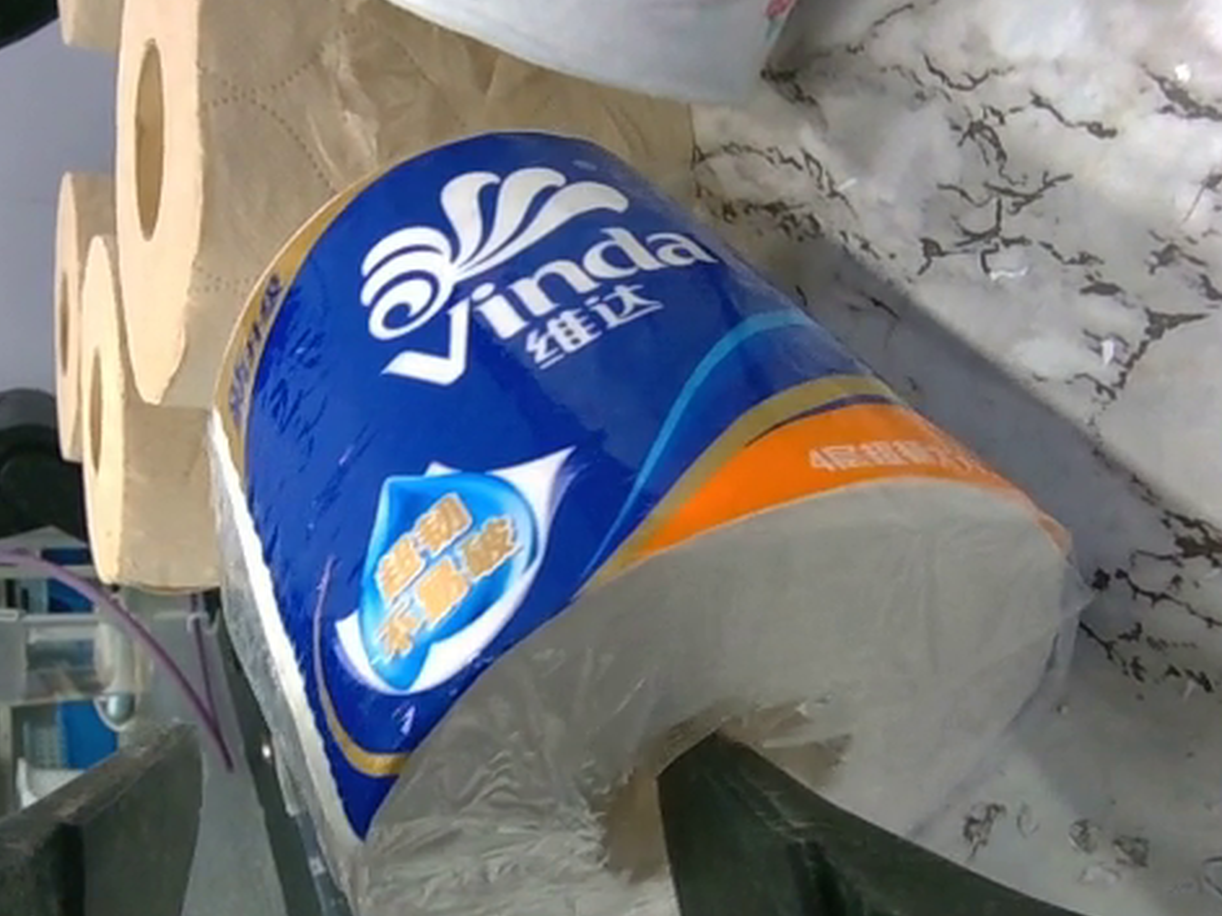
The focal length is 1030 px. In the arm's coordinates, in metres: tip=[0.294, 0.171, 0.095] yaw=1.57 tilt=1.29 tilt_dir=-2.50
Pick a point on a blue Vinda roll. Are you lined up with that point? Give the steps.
Blue Vinda roll: pixel (629, 504)
Where the gripper would land, going straight down: (847, 708)
Error right in the image ≈ 0.054 m (measured parallel to the ground, though from here the point appears left of the landing spot)
Error up in the image ≈ 0.029 m
Image right, in the arm's axes = (cos(yaw), sin(yaw)) = (cos(1.57), sin(1.57)) = (0.001, 1.000)
Image up, in the arm's axes = (-sin(yaw), cos(yaw)) = (-1.000, 0.001)
Move = error right * image right + error up * image up = 0.054 * (0.001, 1.000) + 0.029 * (-1.000, 0.001) = (-0.029, 0.054) m
New position = tip + move = (0.294, 0.171) + (-0.029, 0.054) = (0.265, 0.225) m
Length of the move = sqrt((-0.029)^2 + 0.054^2) = 0.061 m
Lined up (within 0.02 m)? 0.061 >= 0.02, so no
